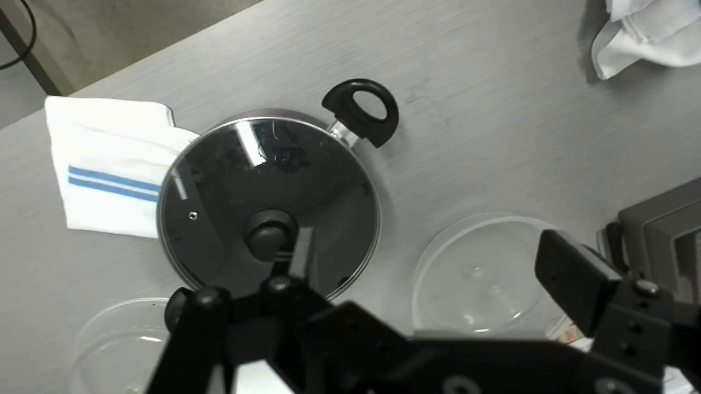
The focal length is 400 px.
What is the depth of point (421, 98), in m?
0.52
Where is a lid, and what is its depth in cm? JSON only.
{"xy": [323, 186], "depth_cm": 43.3}
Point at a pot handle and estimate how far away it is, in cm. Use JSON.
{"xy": [384, 131], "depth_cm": 43.3}
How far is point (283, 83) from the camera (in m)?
0.50
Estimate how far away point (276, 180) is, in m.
0.43
